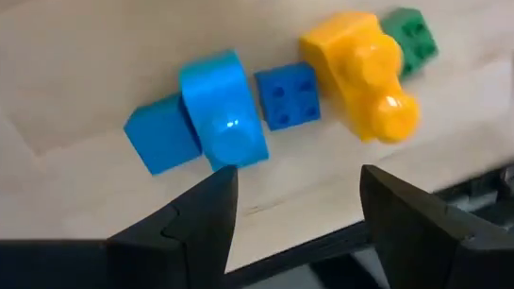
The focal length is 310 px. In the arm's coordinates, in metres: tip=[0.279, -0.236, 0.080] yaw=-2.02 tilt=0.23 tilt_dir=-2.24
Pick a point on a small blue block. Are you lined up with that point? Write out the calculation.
Small blue block: at (286, 82)
Going straight down, the gripper lands at: (264, 112)
Offset right in the image ≈ 0.013 m
Offset up in the image ≈ 0.017 m
Image right, in the arm's axes = (cos(yaw), sin(yaw)) = (cos(-2.02), sin(-2.02)) = (-0.434, -0.901)
Image up, in the arm's axes = (-sin(yaw), cos(yaw)) = (0.901, -0.434)
Move = offset right × image right + offset up × image up = 0.013 × (-0.434, -0.901) + 0.017 × (0.901, -0.434) = (0.010, -0.019) m
New position = tip + move = (0.279, -0.236) + (0.010, -0.019) = (0.289, -0.255) m
Length of the move = √(0.010² + (-0.019)²) = 0.021 m
Lined up (within 0.02 m)? 0.021 ≥ 0.02, so no
